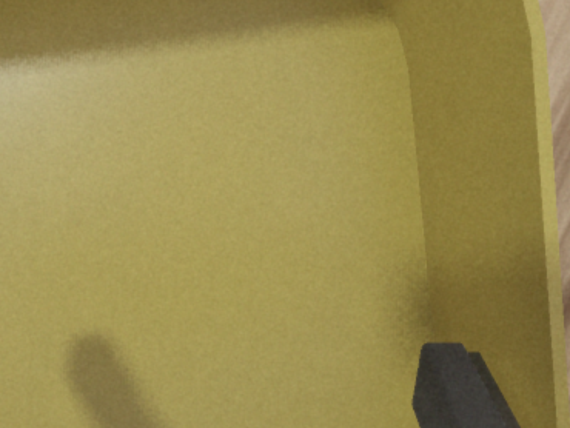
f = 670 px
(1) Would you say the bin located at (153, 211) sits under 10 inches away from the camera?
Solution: Yes.
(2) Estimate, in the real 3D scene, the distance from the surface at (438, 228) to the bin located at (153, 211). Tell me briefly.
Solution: Best guess: 3.5 inches.
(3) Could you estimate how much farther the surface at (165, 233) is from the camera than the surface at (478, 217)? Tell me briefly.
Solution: Close to 1.4 inches.
